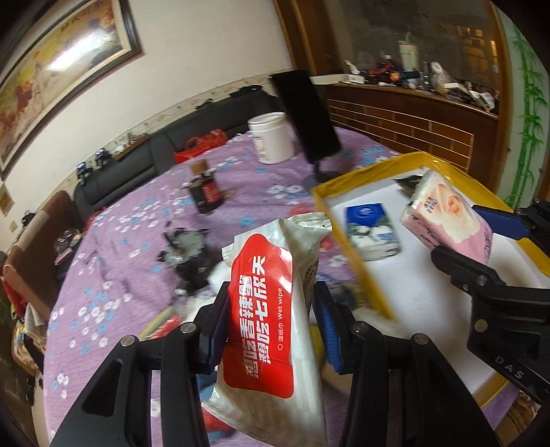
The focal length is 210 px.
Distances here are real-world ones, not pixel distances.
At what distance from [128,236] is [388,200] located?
52.6cm

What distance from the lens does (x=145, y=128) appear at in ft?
4.26

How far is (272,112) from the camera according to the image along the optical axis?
1.42m

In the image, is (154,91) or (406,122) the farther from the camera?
(154,91)

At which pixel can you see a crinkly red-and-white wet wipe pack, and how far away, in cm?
(271, 323), 8.2 cm

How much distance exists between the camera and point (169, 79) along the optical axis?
1.17 meters

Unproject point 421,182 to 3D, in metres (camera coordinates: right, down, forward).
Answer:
(0.104, -0.034, 0.120)

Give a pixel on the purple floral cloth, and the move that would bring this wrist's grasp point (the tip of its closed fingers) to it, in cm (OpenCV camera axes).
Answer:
(137, 220), offset (-34.7, -6.3, 32.4)

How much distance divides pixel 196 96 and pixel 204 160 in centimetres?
145.9

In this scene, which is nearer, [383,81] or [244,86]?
[383,81]

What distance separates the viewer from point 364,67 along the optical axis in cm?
91.2

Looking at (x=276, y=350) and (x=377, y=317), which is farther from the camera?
(x=377, y=317)

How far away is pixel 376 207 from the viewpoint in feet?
0.80

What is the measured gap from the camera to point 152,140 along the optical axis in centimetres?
123.1

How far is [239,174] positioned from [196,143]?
2.686 feet

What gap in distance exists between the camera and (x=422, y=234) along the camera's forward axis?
4.54 inches

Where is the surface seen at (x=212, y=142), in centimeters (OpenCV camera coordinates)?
(-36.3, -52.2, 112.3)

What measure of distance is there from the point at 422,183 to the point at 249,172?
38.8 cm

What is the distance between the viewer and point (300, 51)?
1170 mm

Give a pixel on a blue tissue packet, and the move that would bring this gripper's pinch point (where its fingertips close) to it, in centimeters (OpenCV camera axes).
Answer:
[371, 226], offset (11.1, -4.0, 9.2)
